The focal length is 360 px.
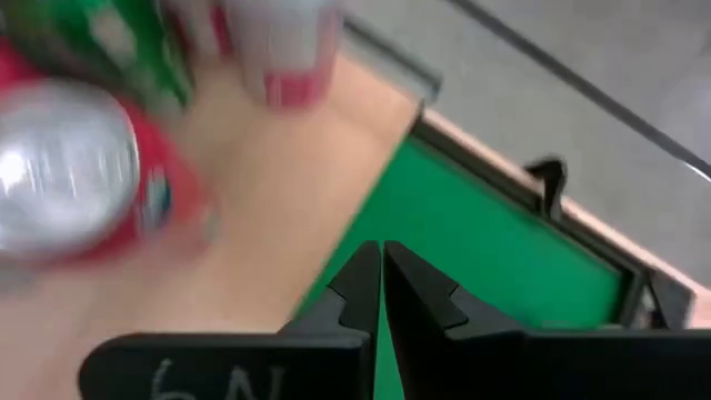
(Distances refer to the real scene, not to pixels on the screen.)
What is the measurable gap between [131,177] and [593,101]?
1.85 metres

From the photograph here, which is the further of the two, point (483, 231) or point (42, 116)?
point (483, 231)

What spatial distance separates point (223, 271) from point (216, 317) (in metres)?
0.03

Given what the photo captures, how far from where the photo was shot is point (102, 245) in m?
0.12

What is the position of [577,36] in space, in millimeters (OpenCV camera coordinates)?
(1002, -721, 1596)

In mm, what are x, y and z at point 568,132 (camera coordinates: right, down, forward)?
(892, -267, 1484)

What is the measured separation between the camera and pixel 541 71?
151.9 cm

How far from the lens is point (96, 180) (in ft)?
0.39

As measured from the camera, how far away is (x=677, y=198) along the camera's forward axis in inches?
59.46

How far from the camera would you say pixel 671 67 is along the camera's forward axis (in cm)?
165.6

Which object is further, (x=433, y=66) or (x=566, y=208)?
(x=433, y=66)

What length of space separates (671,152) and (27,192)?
2080 millimetres

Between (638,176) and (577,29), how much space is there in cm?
70.1

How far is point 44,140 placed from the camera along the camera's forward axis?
120 millimetres

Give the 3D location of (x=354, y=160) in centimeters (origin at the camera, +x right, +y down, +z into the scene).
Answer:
(0.1, -2.7, 26.5)

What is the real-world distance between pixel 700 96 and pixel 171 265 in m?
2.29

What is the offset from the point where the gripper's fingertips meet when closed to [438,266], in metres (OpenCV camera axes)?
(0.088, 0.061, 0.307)

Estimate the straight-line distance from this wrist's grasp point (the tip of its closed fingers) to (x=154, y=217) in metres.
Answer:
0.09

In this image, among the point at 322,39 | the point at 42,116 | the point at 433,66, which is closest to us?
the point at 42,116

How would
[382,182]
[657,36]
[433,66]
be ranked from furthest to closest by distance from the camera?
[657,36], [433,66], [382,182]

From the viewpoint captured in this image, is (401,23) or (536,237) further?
(401,23)

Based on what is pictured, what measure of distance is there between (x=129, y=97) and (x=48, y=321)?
0.14 m

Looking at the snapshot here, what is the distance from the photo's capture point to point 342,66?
0.28 meters

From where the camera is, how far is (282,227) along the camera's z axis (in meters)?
0.25

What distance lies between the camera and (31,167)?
118 millimetres

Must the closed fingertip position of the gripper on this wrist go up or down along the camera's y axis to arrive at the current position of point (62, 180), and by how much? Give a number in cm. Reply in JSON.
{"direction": "up", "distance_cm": 2.4}

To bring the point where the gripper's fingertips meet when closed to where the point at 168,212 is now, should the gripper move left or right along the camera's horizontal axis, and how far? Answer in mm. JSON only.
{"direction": "left", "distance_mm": 83}
